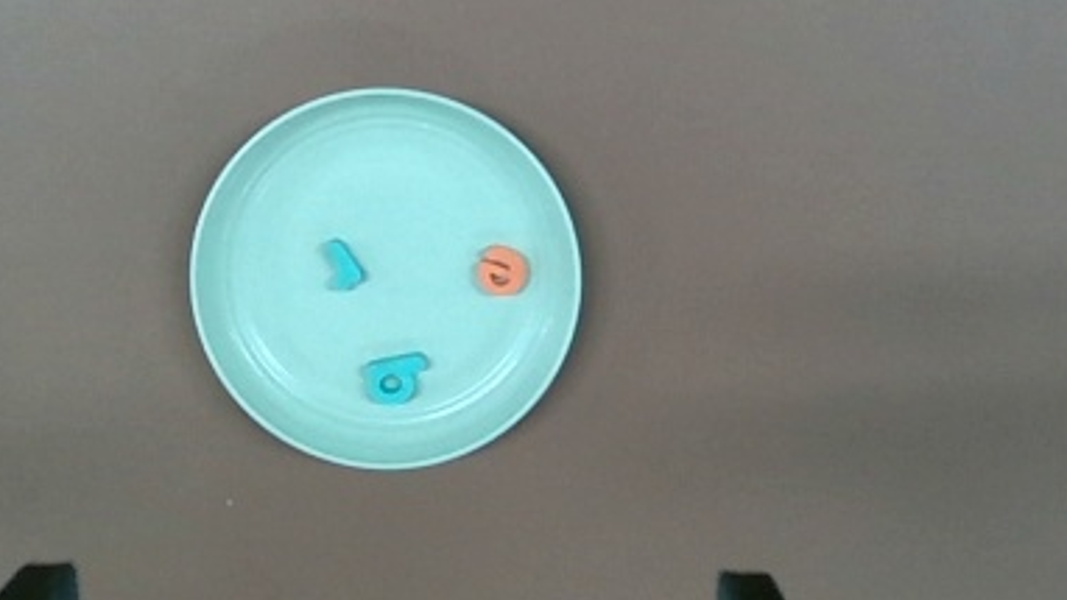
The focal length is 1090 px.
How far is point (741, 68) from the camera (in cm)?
55.8
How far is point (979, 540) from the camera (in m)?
0.593
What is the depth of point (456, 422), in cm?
57.3
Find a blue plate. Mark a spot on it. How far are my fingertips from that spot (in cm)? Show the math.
Where the fingertips would meet: pixel (408, 595), depth ≈ 16.4 cm
Blue plate: pixel (389, 274), depth ≈ 57.0 cm
Forward = object depth − fingertip depth = 57.0 − 16.4 = 40.6 cm
Right of the fingertips ≈ -3.6 cm
Down from the fingertips ≈ -2.2 cm
Distance = √(forward² + right² + down²) = √(40.6² + (-3.6)² + (-2.2)²) = 40.8 cm
